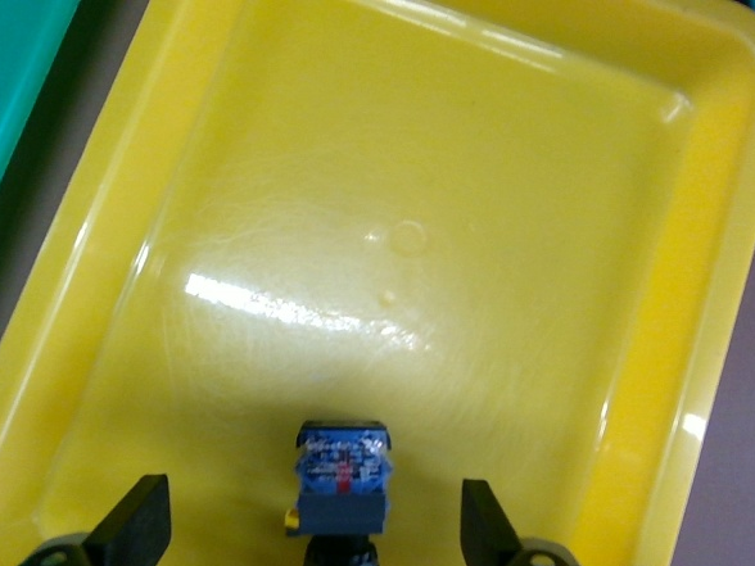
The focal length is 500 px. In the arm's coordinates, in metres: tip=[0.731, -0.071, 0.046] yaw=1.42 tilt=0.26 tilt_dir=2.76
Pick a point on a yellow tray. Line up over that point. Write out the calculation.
Yellow tray: at (459, 223)
Spot straight below the gripper: (319, 483)
Gap right in the image ~ 0.063 m
Gap up in the image ~ 0.106 m
Image right, in the arm's axes = (cos(yaw), sin(yaw)) = (cos(1.42), sin(1.42)) = (0.150, 0.989)
Image up, in the arm's axes = (-sin(yaw), cos(yaw)) = (-0.989, 0.150)
Move = gap right * image right + gap up * image up = 0.063 * (0.150, 0.989) + 0.106 * (-0.989, 0.150) = (-0.095, 0.078) m
Goal = tip + move = (0.731, -0.071) + (-0.095, 0.078) = (0.636, 0.007) m
Distance to move = sqrt((-0.095)**2 + 0.078**2) = 0.123 m
Lined up to begin with (within 0.02 m)? 0.123 >= 0.02, so no
